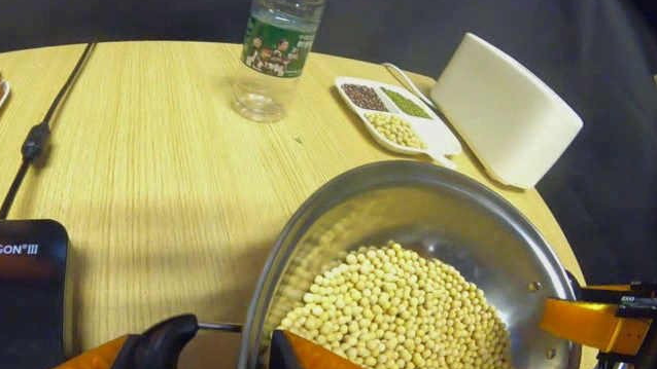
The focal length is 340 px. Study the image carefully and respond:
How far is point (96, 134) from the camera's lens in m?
0.206

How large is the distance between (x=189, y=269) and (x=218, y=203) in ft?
0.197

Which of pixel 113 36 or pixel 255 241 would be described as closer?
pixel 255 241

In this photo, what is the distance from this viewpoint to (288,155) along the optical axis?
274 mm

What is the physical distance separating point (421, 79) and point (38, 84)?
0.644 m

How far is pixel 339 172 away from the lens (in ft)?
0.934

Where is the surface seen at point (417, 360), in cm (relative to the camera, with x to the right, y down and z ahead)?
(6.8, 11.8, 17.4)

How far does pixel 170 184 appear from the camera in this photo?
201mm

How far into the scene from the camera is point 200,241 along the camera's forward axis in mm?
180

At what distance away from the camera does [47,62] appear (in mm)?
259

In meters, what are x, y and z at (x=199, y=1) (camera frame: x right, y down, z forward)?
(-0.153, -0.306, 0.377)

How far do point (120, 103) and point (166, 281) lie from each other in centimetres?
20.2

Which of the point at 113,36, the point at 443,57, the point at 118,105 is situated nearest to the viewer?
the point at 118,105

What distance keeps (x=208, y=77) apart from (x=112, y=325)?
0.306 meters

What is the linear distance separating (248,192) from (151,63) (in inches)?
9.59

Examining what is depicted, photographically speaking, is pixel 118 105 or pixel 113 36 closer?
pixel 118 105

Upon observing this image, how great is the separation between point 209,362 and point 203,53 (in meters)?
0.404

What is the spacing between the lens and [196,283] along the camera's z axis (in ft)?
0.522

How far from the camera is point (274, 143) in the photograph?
11.02 inches

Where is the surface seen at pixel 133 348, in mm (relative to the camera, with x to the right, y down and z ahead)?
(-70, 75, 95)

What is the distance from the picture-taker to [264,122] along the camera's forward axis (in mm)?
298

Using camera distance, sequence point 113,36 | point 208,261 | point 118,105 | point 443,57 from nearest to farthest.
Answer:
1. point 208,261
2. point 118,105
3. point 113,36
4. point 443,57

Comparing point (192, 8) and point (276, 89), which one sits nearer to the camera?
point (276, 89)
